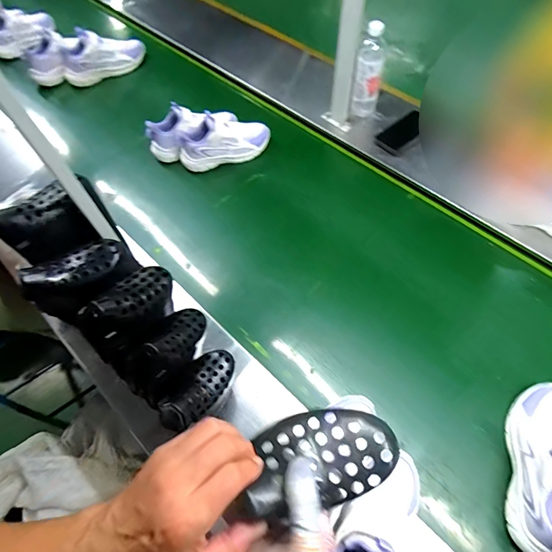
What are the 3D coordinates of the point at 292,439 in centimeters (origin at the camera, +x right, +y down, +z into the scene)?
(1.5, 15.3, 34.1)

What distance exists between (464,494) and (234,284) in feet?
1.831

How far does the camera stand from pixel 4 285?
1014 millimetres

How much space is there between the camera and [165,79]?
3.966 ft

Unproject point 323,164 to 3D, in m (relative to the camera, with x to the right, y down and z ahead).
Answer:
(0.118, -0.279, 0.906)

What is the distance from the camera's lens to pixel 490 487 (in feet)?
1.917

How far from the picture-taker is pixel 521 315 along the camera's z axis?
2.385ft

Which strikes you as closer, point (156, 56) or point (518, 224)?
point (518, 224)

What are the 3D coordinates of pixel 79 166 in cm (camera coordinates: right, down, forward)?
(-58.4, -32.6, 108.4)

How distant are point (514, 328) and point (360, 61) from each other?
68.4cm

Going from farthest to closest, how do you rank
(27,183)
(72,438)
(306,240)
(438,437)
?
(72,438)
(27,183)
(306,240)
(438,437)

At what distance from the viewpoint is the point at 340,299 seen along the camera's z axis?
0.783 metres

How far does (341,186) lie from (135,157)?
1.871 ft

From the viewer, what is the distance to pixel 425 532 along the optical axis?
0.520m

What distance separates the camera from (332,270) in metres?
0.793

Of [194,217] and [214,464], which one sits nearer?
[214,464]

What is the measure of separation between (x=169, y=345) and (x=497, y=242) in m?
0.747

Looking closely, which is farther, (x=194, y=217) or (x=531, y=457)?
(x=194, y=217)

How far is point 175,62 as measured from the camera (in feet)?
3.806

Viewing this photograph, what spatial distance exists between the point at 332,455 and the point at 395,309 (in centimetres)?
49.3

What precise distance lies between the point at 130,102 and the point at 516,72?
45.48 inches

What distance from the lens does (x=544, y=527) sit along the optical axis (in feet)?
1.633

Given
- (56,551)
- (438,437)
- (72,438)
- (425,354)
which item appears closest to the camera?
(56,551)
